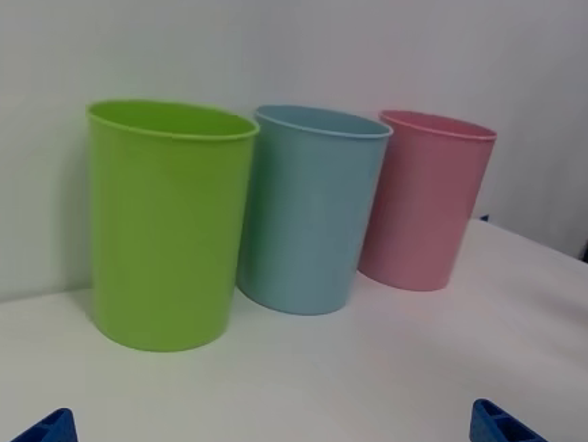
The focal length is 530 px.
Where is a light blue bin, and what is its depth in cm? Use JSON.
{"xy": [310, 190], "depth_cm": 54.9}
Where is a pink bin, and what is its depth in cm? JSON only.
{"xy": [428, 187], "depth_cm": 64.7}
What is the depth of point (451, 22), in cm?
78.1
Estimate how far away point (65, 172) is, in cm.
54.8
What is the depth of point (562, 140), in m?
1.160
